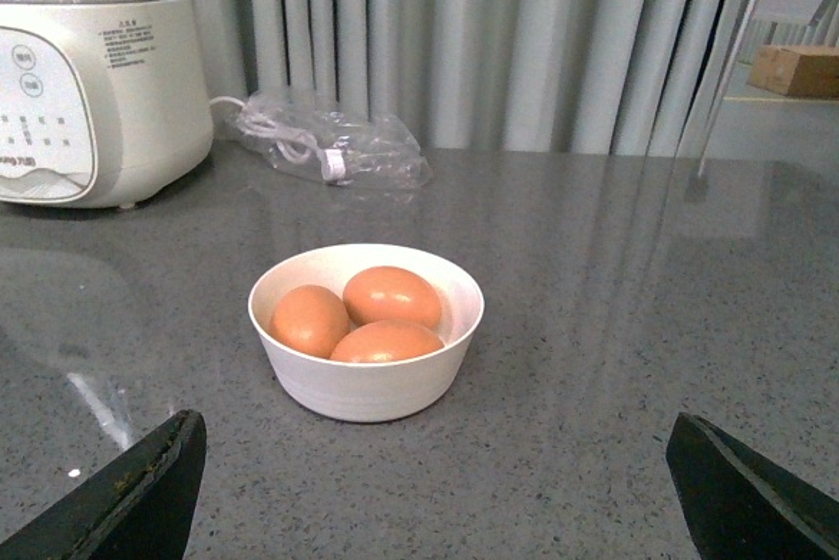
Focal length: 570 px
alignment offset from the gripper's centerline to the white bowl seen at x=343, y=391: 25 mm left, 95 mm down
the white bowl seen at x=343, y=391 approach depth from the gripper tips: 127 mm
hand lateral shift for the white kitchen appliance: 244 mm left
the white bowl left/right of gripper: left
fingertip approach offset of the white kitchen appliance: 364 mm
